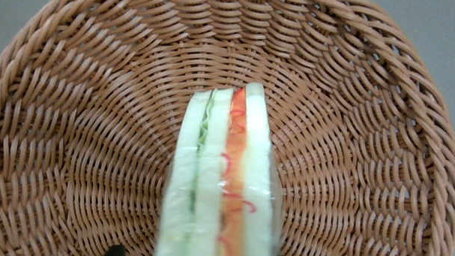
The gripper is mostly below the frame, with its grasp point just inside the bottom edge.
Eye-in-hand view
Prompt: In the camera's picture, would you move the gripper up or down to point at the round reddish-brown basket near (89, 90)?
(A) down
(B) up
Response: (B) up

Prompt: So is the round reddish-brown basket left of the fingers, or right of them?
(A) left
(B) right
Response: (A) left

